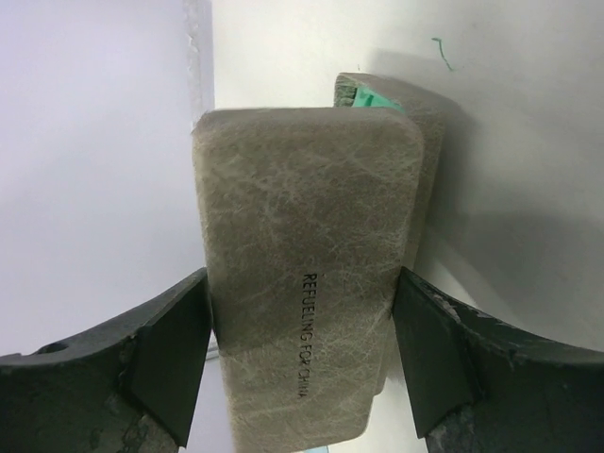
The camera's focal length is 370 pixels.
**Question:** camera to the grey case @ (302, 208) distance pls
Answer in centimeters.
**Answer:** 10.3 centimeters.

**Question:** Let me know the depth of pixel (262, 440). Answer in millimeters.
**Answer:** 149 millimeters.

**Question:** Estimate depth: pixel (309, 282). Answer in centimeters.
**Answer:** 11.6 centimeters.

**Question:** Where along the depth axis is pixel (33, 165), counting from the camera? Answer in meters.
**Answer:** 0.483 meters.

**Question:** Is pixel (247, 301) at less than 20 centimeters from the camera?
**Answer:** Yes.

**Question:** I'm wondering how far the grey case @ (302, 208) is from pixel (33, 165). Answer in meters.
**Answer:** 0.530 meters.

